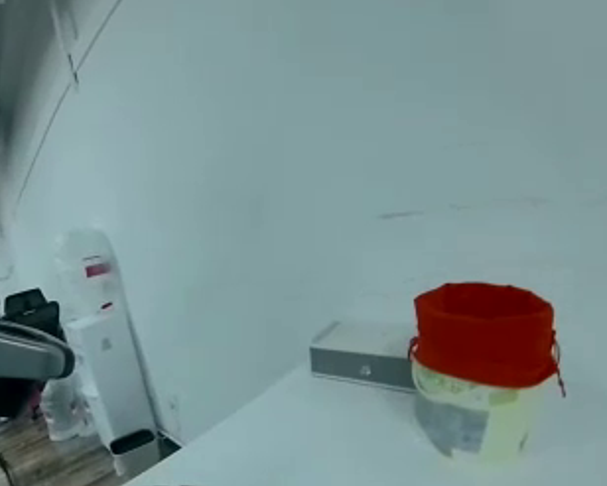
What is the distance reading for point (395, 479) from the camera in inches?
12.35

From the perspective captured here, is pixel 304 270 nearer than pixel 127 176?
Yes

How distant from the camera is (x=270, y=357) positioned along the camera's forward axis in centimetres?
86.6

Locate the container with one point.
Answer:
(481, 366)

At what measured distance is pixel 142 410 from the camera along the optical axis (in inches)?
48.20

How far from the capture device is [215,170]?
35.19 inches

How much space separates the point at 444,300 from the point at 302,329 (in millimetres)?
415

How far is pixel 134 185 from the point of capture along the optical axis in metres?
1.109

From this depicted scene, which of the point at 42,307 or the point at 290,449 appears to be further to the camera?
the point at 42,307

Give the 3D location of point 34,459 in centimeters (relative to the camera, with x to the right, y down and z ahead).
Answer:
(-150.6, 123.5, 92.7)

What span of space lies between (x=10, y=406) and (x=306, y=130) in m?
0.761

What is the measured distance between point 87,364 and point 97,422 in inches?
16.13

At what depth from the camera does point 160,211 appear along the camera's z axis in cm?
105.2

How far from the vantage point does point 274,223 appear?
2.686 feet

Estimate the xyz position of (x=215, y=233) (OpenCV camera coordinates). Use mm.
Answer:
(-263, -38, 925)

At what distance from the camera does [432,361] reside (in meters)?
0.391

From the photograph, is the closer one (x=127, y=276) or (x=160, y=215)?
(x=160, y=215)

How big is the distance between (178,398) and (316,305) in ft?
2.856
